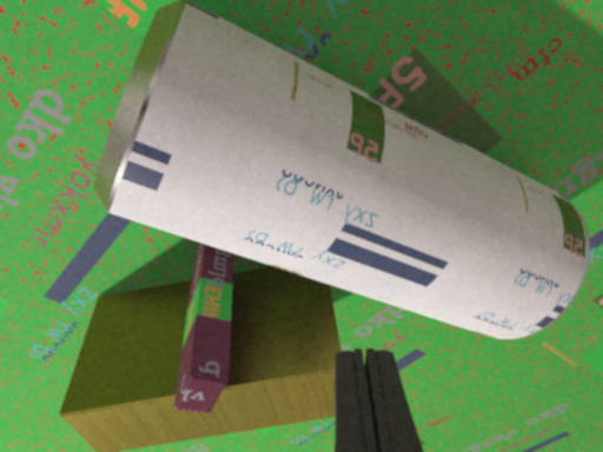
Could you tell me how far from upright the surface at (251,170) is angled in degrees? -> 67°
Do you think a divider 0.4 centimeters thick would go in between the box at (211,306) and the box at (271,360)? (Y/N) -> Y
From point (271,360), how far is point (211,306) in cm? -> 2.9 centimeters
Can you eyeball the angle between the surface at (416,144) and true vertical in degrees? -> 20°
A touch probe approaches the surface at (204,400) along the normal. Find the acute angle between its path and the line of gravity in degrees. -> 0°
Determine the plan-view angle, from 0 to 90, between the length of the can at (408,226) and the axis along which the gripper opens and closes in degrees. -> 30°
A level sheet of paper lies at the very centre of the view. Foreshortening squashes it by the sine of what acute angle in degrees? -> 50°
